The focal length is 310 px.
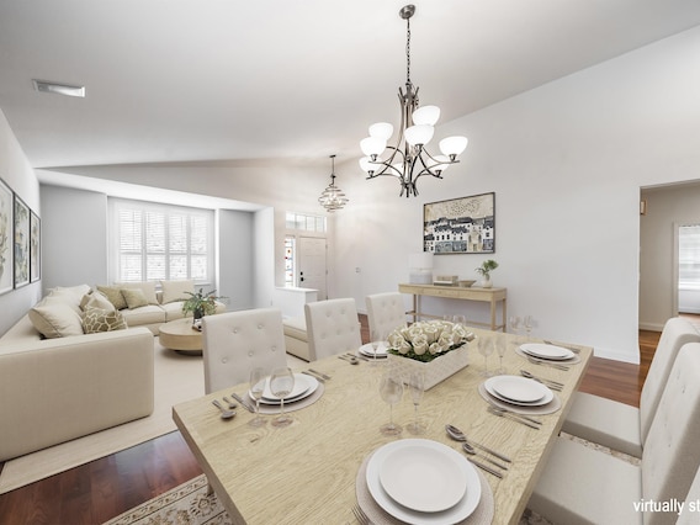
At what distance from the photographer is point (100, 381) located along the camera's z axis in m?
2.13

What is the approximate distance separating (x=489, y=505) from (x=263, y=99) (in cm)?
339

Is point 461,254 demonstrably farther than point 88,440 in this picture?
Yes

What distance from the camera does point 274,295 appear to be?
621cm

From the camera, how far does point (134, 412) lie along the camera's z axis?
7.51 feet

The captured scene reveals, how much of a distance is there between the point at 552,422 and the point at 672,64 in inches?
164

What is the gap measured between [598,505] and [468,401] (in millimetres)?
456

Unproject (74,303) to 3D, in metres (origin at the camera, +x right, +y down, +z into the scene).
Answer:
(-3.12, 0.47, 3.53)

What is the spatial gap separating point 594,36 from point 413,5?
206 centimetres

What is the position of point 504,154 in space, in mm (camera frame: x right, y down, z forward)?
(2188, -1522, 4283)

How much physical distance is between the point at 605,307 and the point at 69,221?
7.61 meters

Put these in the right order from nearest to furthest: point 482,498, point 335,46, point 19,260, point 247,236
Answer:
point 482,498
point 335,46
point 19,260
point 247,236

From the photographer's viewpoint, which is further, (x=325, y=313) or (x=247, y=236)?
(x=247, y=236)

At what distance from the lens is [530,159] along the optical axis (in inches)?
159

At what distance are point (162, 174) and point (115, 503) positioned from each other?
15.0ft

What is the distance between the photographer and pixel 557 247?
12.6 feet

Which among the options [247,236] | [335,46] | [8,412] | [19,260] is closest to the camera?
[8,412]

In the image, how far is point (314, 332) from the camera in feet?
6.43

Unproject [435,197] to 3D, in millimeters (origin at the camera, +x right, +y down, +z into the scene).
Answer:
(1433, -1077, 5073)

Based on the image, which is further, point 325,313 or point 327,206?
point 327,206

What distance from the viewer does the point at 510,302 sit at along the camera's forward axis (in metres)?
4.28

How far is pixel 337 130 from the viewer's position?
433cm

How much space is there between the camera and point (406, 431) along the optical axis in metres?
0.99
